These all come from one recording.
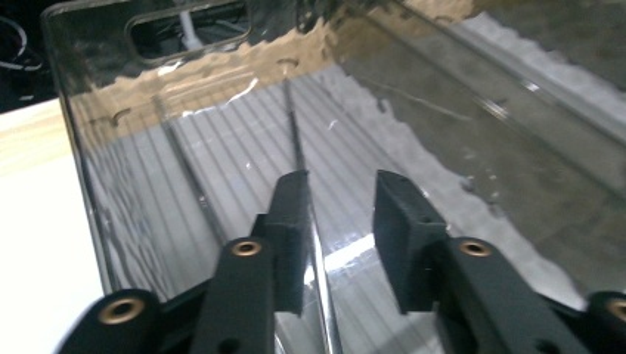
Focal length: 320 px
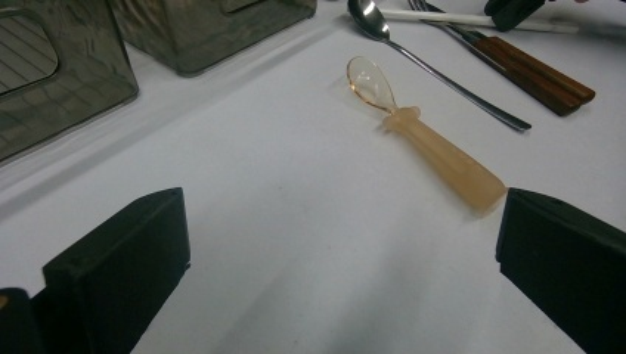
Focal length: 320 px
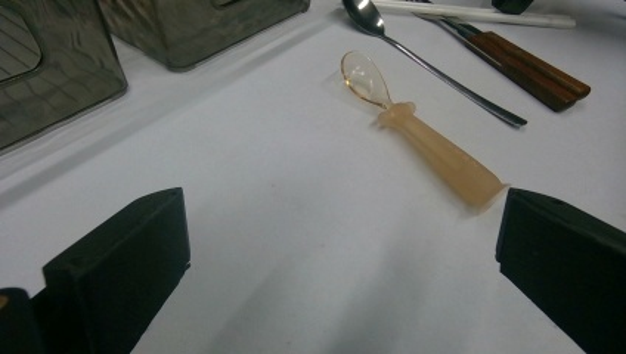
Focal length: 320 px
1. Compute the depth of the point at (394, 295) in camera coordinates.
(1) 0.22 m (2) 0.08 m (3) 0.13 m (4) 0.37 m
3
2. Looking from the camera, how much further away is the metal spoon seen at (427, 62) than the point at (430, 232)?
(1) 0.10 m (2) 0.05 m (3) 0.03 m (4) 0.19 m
1
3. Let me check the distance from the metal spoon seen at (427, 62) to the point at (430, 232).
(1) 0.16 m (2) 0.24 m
1
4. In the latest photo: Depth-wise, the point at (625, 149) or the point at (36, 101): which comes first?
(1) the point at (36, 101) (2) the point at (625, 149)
1
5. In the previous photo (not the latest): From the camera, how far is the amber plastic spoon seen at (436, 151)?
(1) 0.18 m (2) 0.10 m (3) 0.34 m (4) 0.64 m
1
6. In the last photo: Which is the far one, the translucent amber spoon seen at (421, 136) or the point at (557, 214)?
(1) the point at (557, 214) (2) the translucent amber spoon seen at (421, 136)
2
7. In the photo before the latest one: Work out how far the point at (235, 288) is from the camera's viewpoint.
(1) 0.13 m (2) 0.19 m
1
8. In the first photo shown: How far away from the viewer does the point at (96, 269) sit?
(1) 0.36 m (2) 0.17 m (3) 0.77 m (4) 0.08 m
2
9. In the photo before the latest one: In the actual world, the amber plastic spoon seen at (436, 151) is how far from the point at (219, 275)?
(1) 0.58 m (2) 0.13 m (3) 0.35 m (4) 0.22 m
2
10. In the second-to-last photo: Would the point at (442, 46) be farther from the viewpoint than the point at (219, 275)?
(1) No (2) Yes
2
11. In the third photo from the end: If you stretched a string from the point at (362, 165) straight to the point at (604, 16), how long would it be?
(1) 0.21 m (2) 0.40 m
1
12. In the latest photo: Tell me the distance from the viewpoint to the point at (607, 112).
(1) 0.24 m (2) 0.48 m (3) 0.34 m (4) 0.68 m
1
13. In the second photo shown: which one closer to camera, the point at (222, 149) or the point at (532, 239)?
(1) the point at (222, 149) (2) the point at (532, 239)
2
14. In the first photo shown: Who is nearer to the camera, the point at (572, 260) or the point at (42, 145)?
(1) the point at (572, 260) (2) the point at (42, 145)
1
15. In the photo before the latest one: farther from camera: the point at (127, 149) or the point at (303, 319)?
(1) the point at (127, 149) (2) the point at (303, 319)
1
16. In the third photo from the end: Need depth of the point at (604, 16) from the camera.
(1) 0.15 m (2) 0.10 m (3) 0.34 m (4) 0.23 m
4
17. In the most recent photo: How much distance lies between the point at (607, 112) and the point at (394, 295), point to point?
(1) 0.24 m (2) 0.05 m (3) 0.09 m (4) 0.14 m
1
